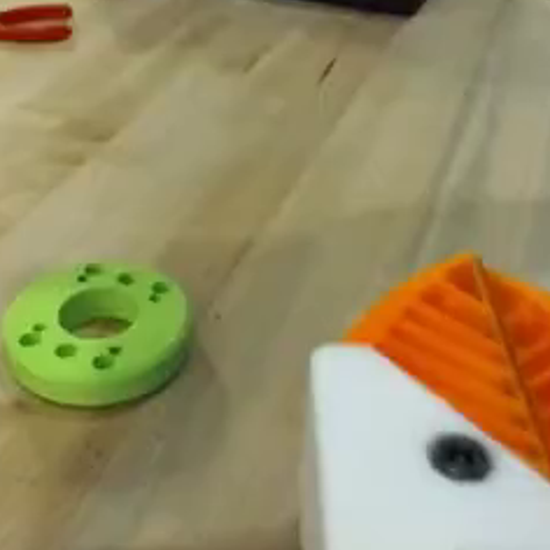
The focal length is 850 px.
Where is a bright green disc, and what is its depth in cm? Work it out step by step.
Location: (99, 325)
Opposite edges: (3, 335), (189, 335)
Apparent size = 189 − 3 = 186 px
Real size ≈ 8.5 cm
Depth = focal length × real size / apparent size = 850 × 8.5 / 186 = 38.8 cm
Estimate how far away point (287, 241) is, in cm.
49.1
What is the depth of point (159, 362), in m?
0.382
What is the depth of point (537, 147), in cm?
58.9
